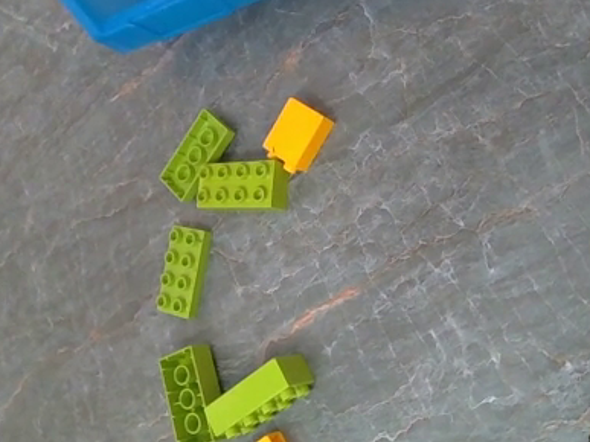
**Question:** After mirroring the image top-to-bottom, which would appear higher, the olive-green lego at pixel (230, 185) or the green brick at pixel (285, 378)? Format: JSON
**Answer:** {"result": "the green brick"}

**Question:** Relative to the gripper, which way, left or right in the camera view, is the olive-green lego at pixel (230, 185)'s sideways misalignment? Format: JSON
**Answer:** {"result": "left"}

